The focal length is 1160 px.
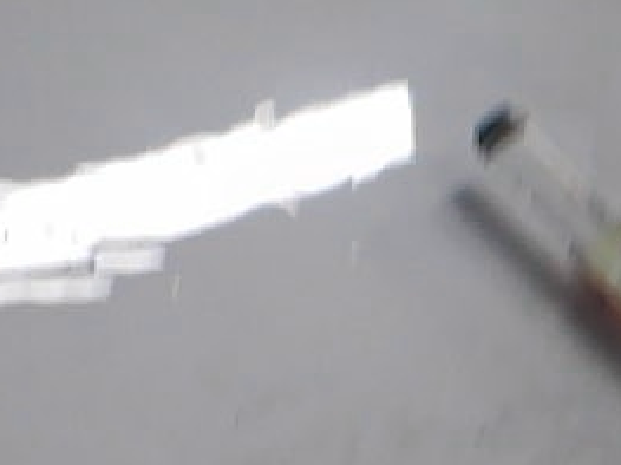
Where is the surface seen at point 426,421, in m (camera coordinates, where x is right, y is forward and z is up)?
(0.028, 0.283, -0.046)

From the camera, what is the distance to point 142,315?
0.902ft

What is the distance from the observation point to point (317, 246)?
0.976 ft

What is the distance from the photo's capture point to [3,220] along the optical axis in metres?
0.276

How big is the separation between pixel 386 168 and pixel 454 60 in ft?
0.153

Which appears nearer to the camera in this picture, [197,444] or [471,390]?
[197,444]

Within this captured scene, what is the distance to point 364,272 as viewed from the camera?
11.73 inches

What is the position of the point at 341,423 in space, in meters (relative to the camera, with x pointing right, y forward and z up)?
(0.007, 0.276, -0.046)

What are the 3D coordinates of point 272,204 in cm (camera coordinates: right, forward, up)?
(-1.0, 29.9, 0.7)

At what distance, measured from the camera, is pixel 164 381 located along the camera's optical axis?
0.269 metres

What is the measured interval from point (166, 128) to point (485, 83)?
0.320ft

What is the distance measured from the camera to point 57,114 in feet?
0.962

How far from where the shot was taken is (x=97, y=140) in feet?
0.962

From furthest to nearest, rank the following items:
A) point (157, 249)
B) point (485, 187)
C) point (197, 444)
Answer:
point (485, 187) > point (157, 249) > point (197, 444)

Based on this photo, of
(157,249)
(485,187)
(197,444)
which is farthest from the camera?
(485,187)

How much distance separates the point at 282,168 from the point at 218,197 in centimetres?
2.0

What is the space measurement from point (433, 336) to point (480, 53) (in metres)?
0.095

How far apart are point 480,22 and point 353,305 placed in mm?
108

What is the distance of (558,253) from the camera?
0.319 metres

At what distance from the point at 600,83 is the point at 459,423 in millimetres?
126

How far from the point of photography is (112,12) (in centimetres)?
31.2
